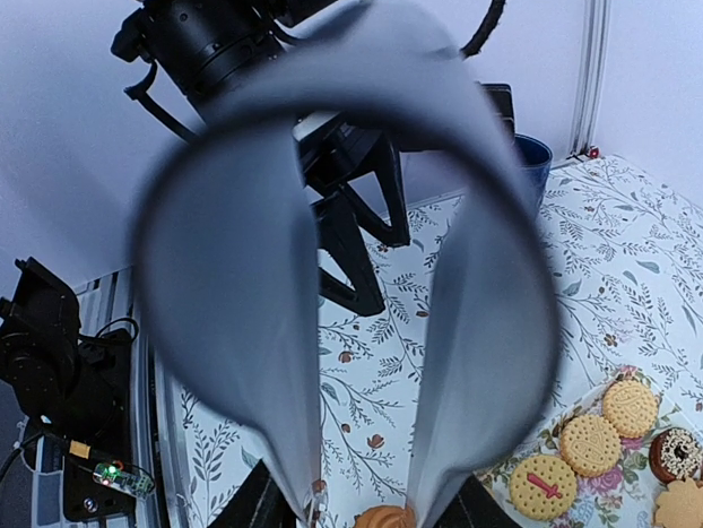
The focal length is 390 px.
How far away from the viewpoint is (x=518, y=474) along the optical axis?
214mm

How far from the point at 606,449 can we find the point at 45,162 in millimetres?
598

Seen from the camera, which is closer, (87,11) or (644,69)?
(87,11)

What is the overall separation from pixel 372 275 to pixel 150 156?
0.328 meters

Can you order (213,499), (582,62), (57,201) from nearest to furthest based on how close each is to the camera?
(213,499) → (57,201) → (582,62)

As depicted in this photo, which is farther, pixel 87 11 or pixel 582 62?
pixel 582 62

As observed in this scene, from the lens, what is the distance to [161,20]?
0.145 meters

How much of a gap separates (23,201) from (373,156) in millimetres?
432

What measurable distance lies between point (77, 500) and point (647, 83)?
845mm

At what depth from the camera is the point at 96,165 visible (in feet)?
1.190

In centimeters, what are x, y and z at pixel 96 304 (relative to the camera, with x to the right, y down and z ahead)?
(-31.1, 5.0, 39.8)

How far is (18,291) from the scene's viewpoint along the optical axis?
7.49 inches

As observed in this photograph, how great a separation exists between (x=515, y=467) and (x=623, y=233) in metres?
0.330

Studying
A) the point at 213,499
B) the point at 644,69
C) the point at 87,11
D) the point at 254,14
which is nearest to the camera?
the point at 254,14

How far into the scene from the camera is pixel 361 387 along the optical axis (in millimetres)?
295

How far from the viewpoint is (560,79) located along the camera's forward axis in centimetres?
50.5

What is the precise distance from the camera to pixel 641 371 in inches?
9.52

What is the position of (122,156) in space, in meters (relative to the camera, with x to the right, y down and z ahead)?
(-0.257, -0.120, 0.368)

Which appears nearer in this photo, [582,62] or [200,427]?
[200,427]

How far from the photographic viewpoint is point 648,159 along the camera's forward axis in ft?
1.570

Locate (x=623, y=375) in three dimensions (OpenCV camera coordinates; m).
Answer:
(0.219, 0.091, 0.249)

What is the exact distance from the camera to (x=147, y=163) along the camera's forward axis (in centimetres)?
38.3

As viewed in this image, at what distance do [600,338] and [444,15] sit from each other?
0.399 metres
